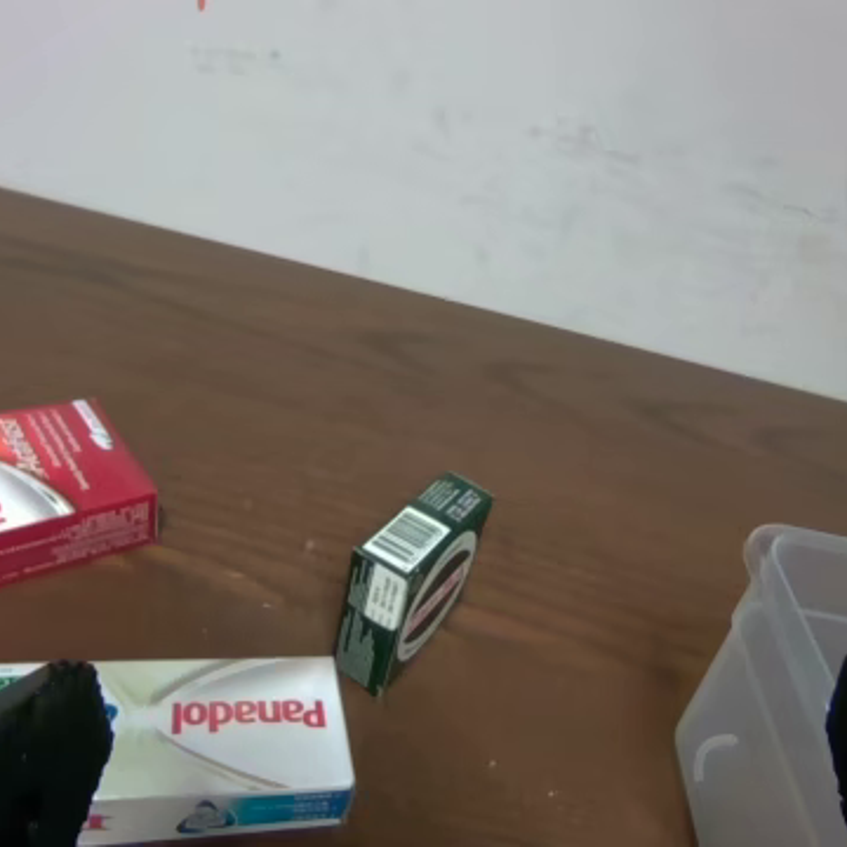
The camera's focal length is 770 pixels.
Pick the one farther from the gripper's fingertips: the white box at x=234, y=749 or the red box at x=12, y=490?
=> the red box
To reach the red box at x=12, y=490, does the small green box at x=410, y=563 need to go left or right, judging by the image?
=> left
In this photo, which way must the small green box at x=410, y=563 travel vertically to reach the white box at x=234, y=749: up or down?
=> down
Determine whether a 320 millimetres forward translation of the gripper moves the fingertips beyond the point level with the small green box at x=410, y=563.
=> yes
